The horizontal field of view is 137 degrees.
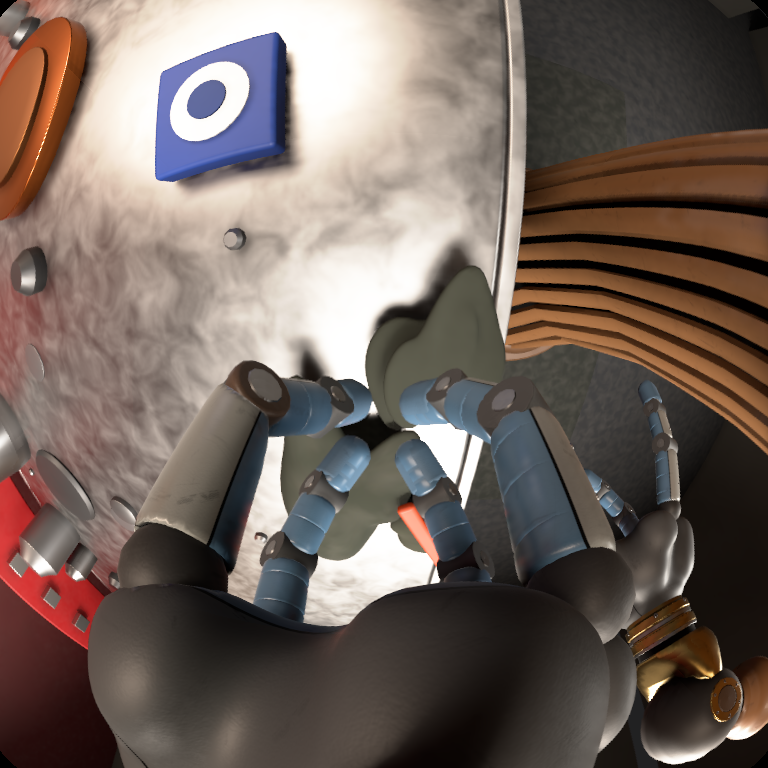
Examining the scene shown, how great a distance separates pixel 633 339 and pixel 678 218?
0.924ft

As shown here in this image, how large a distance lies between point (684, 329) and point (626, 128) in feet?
4.233

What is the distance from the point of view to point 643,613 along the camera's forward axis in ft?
0.458

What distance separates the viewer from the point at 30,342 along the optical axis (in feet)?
1.096

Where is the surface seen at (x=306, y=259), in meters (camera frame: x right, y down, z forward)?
(-0.077, -0.123, 0.295)

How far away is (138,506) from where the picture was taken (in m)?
0.497

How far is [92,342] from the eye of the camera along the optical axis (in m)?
0.336

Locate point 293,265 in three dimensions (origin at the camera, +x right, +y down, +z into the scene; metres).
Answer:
(-0.091, -0.119, 0.298)

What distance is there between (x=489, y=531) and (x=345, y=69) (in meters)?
2.063

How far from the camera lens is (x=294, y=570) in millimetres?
122

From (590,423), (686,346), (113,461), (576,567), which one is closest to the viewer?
(576,567)

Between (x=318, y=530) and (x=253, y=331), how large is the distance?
9.95 inches

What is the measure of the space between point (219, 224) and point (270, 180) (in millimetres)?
71

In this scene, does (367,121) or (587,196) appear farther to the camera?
(587,196)

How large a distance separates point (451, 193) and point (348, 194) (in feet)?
0.321

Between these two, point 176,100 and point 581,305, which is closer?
point 176,100

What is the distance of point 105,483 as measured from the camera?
47.7cm

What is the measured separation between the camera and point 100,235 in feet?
0.880

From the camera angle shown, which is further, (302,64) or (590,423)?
(590,423)

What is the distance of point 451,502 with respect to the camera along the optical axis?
0.152 metres

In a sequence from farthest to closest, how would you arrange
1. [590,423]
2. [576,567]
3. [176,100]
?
[590,423] > [176,100] > [576,567]

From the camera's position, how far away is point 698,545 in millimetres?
1386

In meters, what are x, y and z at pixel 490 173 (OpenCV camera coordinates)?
(0.103, -0.203, 0.251)
